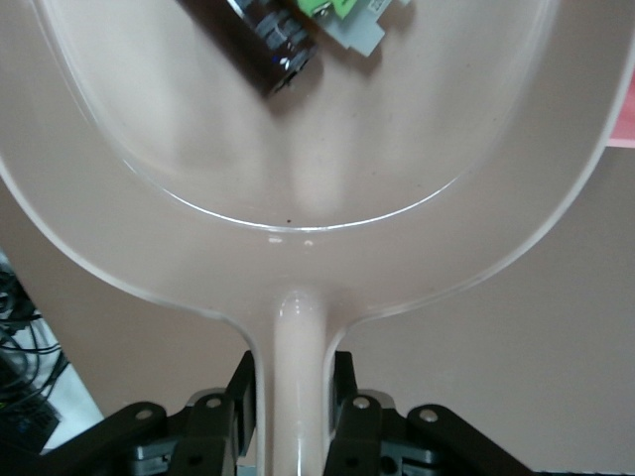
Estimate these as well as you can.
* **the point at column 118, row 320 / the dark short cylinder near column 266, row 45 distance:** 38.1 cm
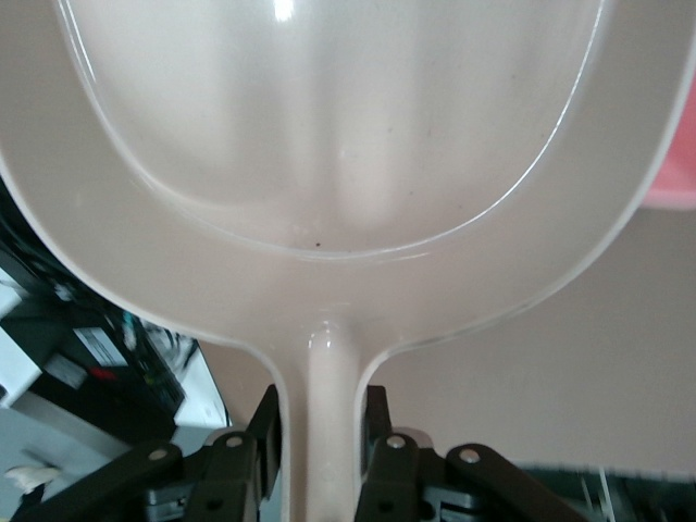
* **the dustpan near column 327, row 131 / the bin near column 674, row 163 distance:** 28.5 cm
